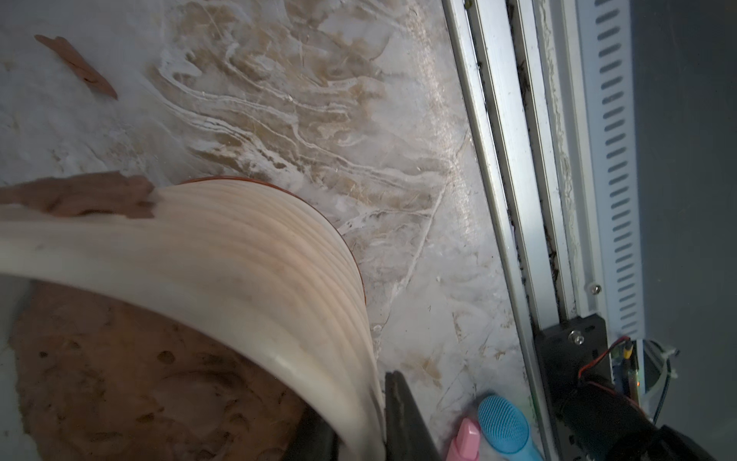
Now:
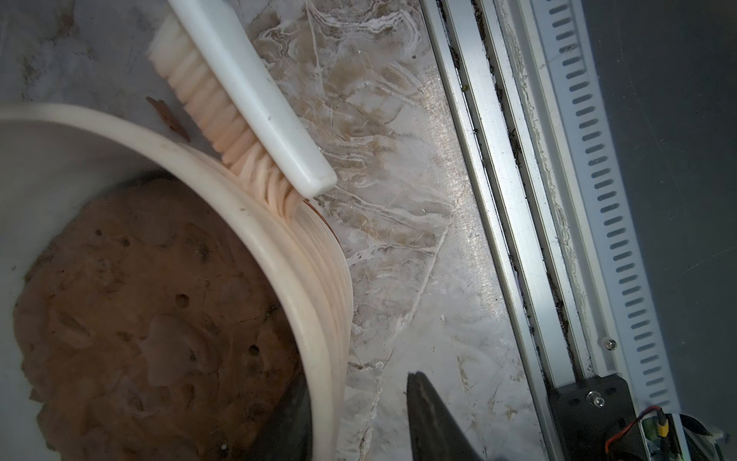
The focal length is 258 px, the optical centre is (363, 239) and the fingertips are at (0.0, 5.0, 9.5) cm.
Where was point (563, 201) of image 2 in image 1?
[570, 149]
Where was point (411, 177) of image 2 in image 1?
[404, 129]
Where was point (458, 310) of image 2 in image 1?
[454, 270]
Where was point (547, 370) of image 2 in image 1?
[535, 315]
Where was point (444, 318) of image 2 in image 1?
[440, 279]
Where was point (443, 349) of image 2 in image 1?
[439, 307]
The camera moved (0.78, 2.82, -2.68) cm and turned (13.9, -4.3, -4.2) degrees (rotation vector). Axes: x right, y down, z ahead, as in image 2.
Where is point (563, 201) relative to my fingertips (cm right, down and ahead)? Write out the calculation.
Same point in image 1: (570, 149)
Lens distortion: small
Corrected for the turn = (570, 149) rotated by (-13.9, 4.3, 4.2) degrees = (597, 227)
Shift in x = 597 - 563 = 34 px
Pixels from centre = 597 - 363 = 234 px
Depth = (focal length * move right - pixels from centre * move ahead) / shift = (258 * 0.78 - 234 * (-2.68)) / 34 = (201.24 - (-627.12)) / 34 = 828.36 / 34 = 24.4 cm
Right of the camera ≈ 18.9 cm
Down from the camera ≈ -3.3 cm
From the fingertips = (right, down, depth) - fingertips = (18.9, -3.3, 24.4) - (0.0, 5.0, 9.5) = (18.9, -8.3, 14.9) cm
Would closing now pinch that exact spot? no
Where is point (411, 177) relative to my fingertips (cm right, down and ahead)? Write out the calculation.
Same point in image 1: (404, 129)
Lens distortion: small, but non-square pixels can throw off triangulation
Depth ≈ 25.0 cm
Right of the camera ≈ 4.6 cm
Down from the camera ≈ -5.6 cm
From the fingertips = (right, down, depth) - fingertips = (4.6, -5.6, 25.0) - (0.0, 5.0, 9.5) = (4.6, -10.6, 15.5) cm
Would closing now pinch that exact spot? no
